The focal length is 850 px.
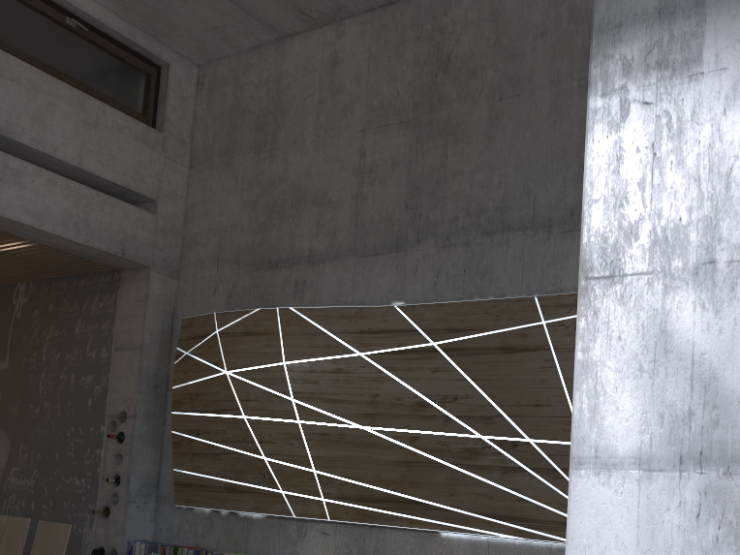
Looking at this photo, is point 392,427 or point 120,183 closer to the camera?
point 392,427

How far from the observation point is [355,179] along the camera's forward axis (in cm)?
646

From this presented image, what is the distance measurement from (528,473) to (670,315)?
3.77 metres

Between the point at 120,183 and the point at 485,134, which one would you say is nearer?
the point at 485,134

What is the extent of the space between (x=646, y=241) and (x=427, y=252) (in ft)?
14.3

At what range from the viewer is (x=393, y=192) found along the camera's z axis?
6.25m

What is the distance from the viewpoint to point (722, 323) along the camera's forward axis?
1.49m

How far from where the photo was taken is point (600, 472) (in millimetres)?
1532

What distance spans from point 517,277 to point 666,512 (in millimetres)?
4125

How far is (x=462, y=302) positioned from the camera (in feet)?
18.6

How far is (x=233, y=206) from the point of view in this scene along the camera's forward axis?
711cm

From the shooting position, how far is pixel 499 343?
545cm

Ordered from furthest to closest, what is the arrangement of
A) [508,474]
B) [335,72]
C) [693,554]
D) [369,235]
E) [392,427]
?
1. [335,72]
2. [369,235]
3. [392,427]
4. [508,474]
5. [693,554]

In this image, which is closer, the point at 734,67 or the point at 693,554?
the point at 693,554

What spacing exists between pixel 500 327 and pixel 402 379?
748 millimetres

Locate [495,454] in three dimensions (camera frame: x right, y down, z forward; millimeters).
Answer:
(791, 1107, 5257)

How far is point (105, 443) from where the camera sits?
22.5 feet

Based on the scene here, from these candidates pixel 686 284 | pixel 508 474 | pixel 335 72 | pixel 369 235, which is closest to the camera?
pixel 686 284

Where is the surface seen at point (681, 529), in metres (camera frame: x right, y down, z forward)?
(0.54, 0.43, 1.43)

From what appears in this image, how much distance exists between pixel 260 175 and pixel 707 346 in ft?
19.0

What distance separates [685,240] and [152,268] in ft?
19.6

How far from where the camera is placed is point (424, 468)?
5.45 meters

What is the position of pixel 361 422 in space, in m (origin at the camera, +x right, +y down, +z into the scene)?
(-0.05, 1.00, 5.78)
